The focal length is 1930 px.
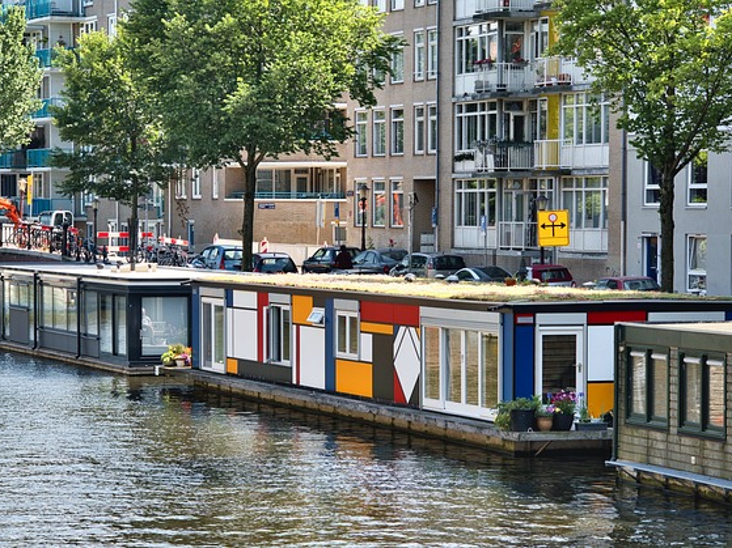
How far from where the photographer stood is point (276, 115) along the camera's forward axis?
73744mm

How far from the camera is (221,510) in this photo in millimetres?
32433

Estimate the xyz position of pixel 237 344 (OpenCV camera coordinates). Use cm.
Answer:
(-337, 185, 5065)

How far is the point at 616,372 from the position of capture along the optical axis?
34758 millimetres

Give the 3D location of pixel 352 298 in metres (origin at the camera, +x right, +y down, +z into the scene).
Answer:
(-0.30, 0.57, 44.44)

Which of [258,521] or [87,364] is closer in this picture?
[258,521]

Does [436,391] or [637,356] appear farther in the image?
[436,391]

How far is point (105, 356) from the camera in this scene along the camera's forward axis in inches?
2295

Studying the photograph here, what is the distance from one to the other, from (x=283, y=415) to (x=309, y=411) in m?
0.67

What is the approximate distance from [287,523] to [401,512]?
215cm

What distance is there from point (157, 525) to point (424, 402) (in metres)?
11.4

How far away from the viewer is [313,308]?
46.4 m

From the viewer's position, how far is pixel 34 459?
127 ft

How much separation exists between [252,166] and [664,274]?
24141 mm

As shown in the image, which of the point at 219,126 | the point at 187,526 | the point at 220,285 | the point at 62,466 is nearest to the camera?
the point at 187,526

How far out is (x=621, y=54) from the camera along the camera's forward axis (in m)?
56.4

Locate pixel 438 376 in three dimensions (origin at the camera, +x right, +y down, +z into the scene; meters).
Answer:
(1.52, 2.16, 40.88)

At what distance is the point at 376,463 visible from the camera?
123ft

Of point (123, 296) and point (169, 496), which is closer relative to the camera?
point (169, 496)

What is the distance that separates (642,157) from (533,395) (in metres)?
20.6

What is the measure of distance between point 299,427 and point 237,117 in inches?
1227

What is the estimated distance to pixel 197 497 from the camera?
33745 mm

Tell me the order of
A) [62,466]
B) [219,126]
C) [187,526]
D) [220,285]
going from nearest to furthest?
[187,526], [62,466], [220,285], [219,126]
